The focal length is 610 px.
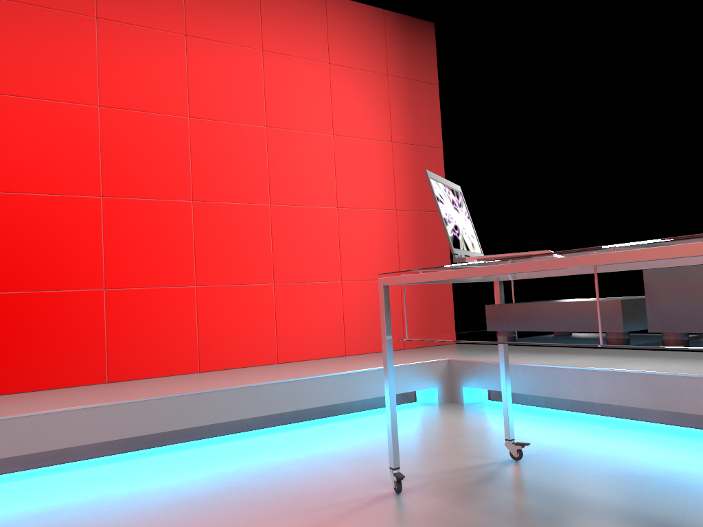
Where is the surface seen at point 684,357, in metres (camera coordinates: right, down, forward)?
(1.60, 0.45, 2.93)

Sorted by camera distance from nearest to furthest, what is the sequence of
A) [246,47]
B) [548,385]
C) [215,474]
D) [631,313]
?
1. [631,313]
2. [215,474]
3. [548,385]
4. [246,47]

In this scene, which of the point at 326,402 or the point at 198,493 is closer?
the point at 198,493

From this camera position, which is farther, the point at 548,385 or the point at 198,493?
the point at 548,385

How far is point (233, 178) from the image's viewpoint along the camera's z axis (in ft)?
12.2

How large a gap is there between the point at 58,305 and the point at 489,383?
2.28 meters

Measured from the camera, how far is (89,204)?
3.26 m

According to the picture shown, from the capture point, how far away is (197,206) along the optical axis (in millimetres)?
3581

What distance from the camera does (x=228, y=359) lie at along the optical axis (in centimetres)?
361

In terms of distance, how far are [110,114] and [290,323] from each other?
1600 millimetres

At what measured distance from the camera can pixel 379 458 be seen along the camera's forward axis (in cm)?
234

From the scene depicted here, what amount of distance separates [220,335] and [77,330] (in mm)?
781

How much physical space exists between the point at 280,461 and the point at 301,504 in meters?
0.54

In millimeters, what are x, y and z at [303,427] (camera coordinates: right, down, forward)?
(-237, 813, 3025)

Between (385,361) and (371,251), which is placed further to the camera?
(371,251)

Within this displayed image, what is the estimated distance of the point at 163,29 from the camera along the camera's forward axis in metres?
3.56

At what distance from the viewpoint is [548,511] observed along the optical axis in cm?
167

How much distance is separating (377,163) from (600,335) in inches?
124

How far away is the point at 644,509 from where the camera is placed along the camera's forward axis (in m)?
1.64

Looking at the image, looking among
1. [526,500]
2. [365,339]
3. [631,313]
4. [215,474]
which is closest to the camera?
[631,313]

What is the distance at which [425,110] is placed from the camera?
4627 mm

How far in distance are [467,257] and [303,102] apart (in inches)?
104

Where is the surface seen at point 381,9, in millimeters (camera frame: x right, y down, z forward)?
(220, -1871, 4479)
